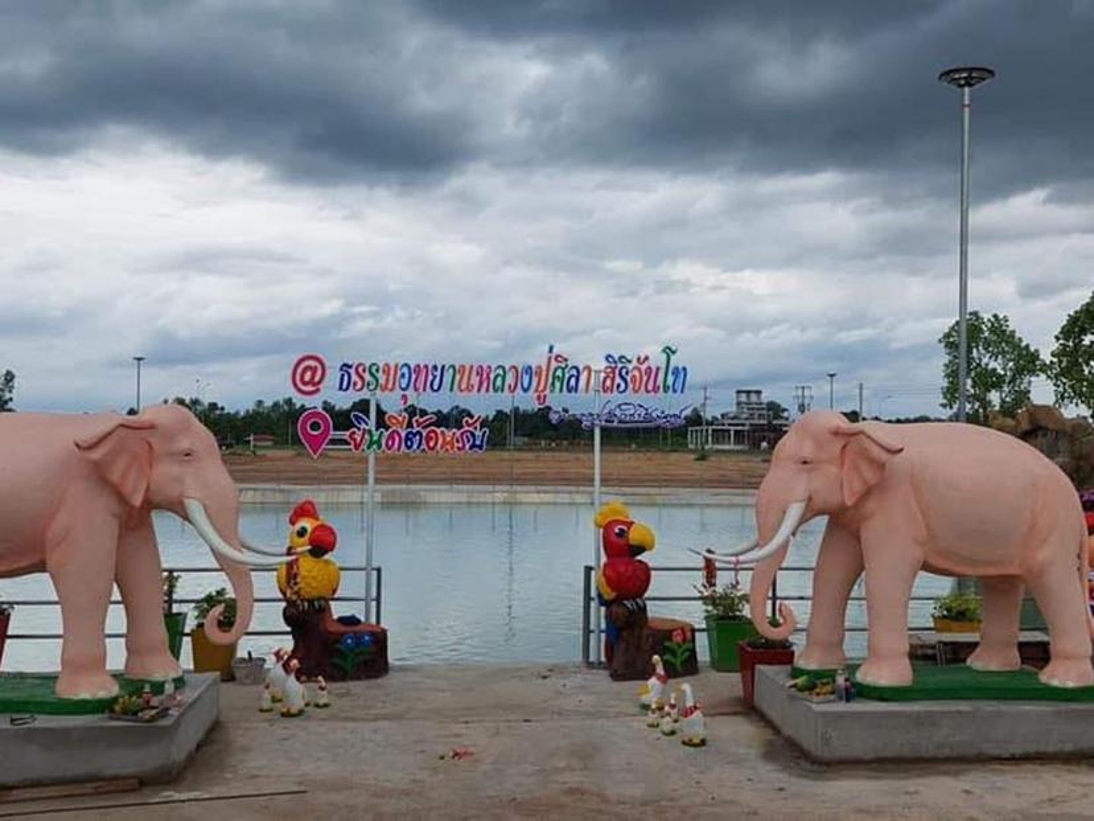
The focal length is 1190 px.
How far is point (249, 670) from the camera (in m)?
8.992
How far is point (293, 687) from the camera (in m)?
7.754
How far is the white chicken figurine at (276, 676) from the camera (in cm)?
784.8
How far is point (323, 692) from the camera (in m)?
8.094
